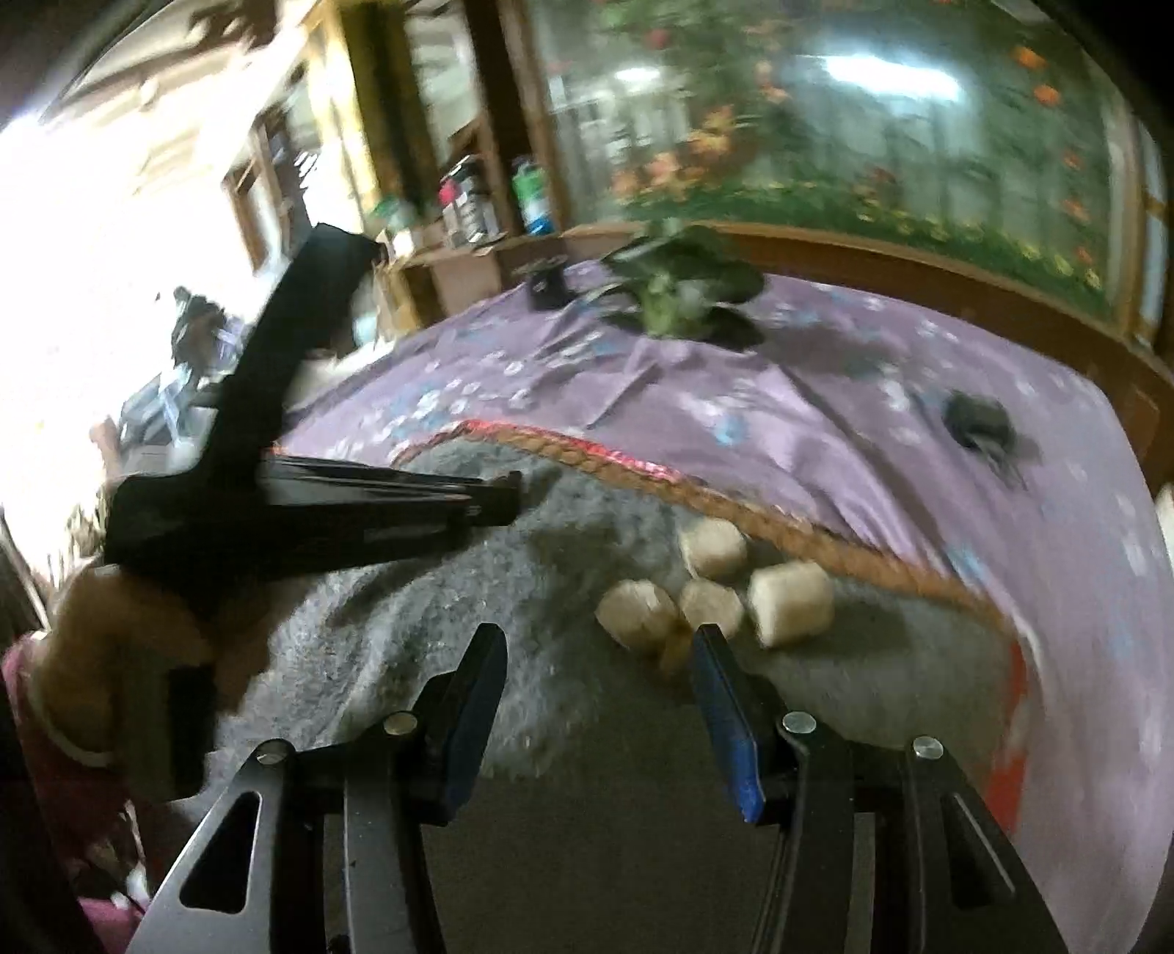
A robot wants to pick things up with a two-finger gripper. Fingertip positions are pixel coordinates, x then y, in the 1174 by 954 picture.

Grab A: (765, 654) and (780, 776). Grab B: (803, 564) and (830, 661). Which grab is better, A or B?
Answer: B

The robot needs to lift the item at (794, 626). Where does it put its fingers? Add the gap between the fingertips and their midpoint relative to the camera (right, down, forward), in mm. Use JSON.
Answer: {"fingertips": [[729, 623], [842, 600]], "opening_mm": 51, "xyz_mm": [80, 37, 170]}

